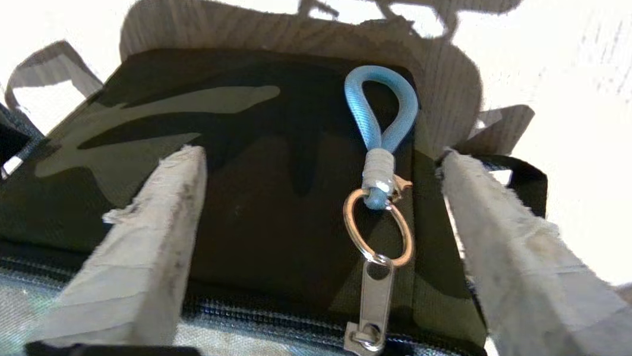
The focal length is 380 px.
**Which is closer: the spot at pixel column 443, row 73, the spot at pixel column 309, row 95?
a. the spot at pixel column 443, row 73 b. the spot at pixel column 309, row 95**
b

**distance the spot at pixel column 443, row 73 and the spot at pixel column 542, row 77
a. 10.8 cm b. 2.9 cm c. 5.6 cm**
c

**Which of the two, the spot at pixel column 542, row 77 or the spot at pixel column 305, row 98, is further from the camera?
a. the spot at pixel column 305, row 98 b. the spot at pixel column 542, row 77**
b

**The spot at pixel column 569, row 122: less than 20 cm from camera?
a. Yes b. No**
b

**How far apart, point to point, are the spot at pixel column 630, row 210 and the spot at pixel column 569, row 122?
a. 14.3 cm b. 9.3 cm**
b

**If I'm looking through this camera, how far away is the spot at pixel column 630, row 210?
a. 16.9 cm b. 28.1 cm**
b

